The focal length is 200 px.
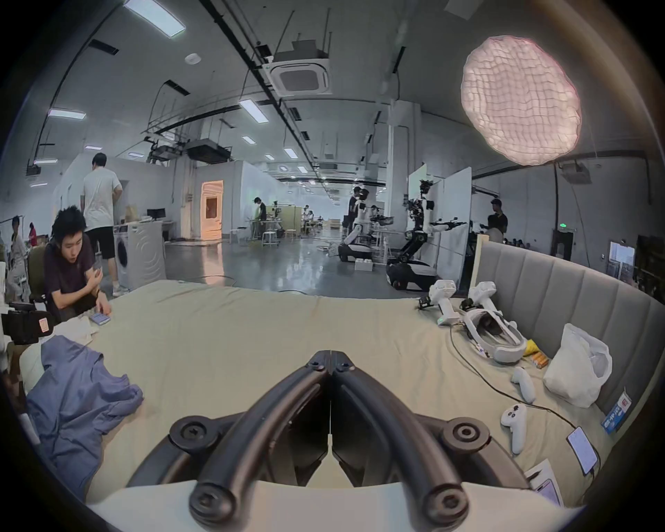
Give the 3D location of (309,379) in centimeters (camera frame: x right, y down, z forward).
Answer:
(-1.1, 5.1, 8.0)

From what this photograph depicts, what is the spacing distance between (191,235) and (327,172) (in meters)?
5.813

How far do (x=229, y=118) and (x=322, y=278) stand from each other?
6.312m

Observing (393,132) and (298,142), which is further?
(298,142)

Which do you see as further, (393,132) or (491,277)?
(393,132)

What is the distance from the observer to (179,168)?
5.093 m

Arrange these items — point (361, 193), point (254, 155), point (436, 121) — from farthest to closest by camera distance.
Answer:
point (254, 155)
point (436, 121)
point (361, 193)

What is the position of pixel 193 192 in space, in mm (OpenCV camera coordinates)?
(-5326, -2832, 5944)

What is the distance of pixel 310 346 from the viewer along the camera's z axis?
0.569m

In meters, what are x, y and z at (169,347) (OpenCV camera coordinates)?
(-0.498, 0.249, 0.431)

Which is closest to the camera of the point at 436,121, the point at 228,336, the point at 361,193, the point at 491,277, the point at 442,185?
the point at 228,336

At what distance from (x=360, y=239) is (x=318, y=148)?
4.973 m

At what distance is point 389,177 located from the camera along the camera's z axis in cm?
546.1

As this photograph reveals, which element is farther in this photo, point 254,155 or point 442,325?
point 254,155

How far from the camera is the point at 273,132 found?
5614 millimetres

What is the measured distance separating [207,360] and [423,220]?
2642 millimetres

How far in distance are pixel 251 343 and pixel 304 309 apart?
0.312 meters

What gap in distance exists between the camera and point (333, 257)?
4.562m

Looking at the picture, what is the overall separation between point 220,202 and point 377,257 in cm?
593.3

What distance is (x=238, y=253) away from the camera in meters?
4.458

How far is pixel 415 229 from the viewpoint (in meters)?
2.571

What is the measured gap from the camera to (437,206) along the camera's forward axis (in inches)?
126.20

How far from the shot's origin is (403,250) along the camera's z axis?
8.613ft
